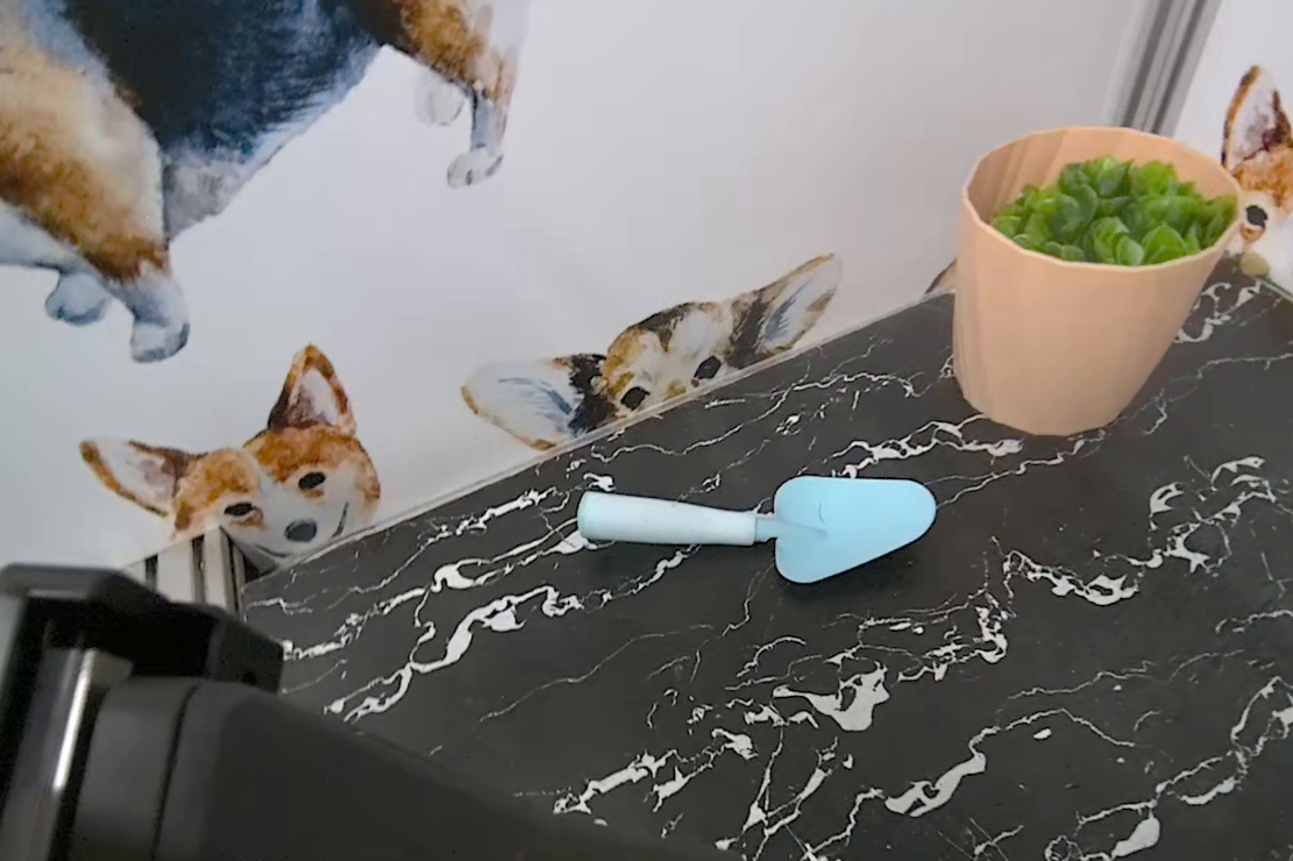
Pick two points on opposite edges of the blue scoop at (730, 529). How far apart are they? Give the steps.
True span ≈ 18.8 cm
Edge pixels: (578, 529), (926, 529)
Apparent span = 926 - 578 = 348 px
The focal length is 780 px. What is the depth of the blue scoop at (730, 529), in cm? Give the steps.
Depth = focal length · true span / apparent span = 780 · 18.8 / 348 = 42.1 cm
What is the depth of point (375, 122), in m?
0.39
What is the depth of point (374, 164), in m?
0.40
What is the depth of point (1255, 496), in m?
0.43
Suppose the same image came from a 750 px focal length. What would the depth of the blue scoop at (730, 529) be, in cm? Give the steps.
Depth = focal length · true span / apparent span = 750 · 18.8 / 348 = 40.5 cm
